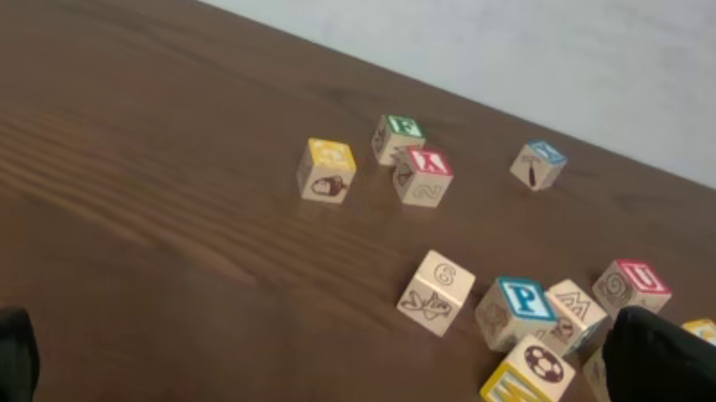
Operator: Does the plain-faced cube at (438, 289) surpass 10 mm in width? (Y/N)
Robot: Y
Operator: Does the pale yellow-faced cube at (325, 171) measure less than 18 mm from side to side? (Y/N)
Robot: N
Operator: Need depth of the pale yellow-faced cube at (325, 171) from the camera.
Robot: 386 mm
